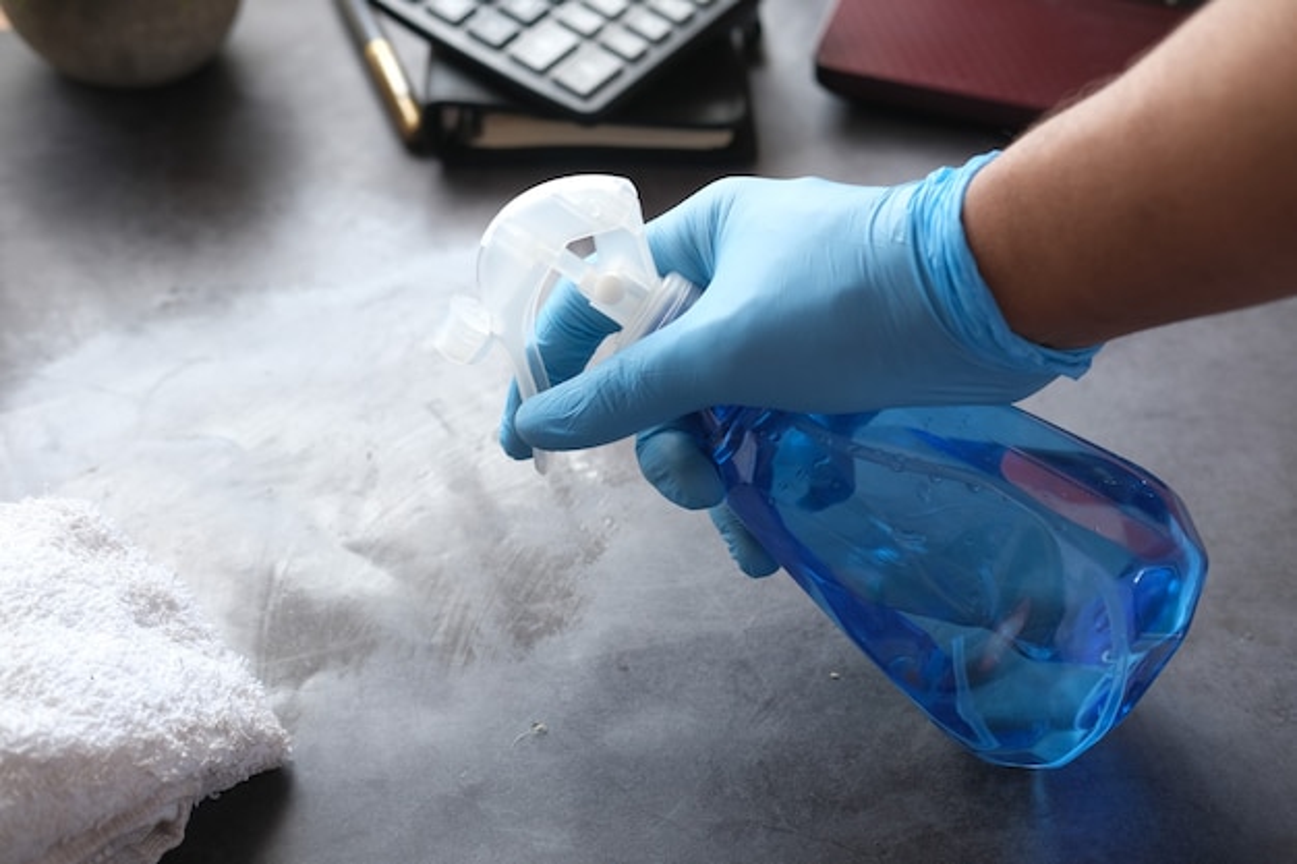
How far does the blue nitrile glove lie from the point of view of this shot?
(1) 43.5 cm
(2) 61.5 cm
(3) 87.1 cm
(4) 123.2 cm

(2)

Camera distance of the dark notebook at [628, 133]?
(1) 178.8 cm
(2) 85.6 cm

(2)

What is the distance between the camera and point [405, 529]?
(1) 72.4 cm
(2) 119.9 cm

(1)

Estimate the distance from the camera to the spray nozzle.
(1) 61.8 cm
(2) 124.9 cm

(1)

Of the blue spray bottle and point [367, 83], which lies nearer to the camera?
(1) the blue spray bottle
(2) point [367, 83]

(1)

